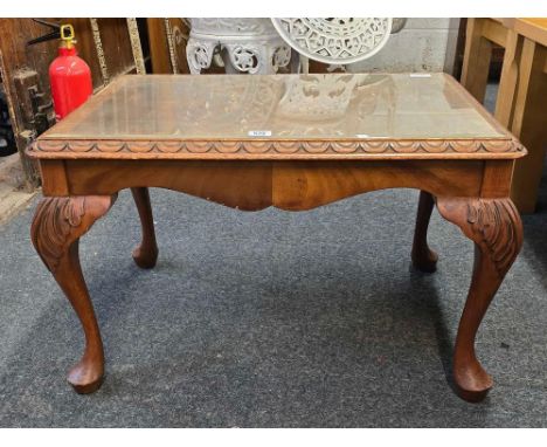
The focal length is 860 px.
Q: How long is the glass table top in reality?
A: Approximately 2.5 feet.
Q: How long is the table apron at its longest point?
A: It's about 2.4 feet long.
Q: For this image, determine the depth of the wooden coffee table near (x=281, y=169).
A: Its depth is about 4.5 feet.
